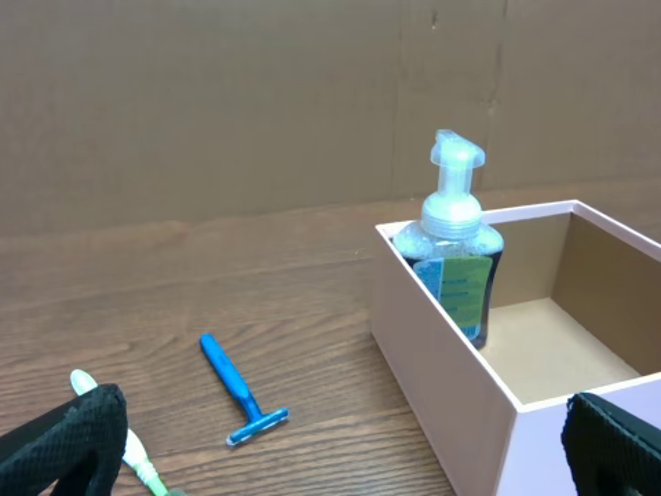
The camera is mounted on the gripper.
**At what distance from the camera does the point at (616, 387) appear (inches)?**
The depth is 7.6 in.

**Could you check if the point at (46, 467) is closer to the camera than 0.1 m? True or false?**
true

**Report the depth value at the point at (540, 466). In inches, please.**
Approximately 8.1 in.

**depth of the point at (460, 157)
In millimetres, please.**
It's roughly 288 mm from the lens.

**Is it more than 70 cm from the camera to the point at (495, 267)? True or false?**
false

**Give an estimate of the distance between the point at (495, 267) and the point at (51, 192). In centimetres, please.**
They're about 52.4 cm apart.

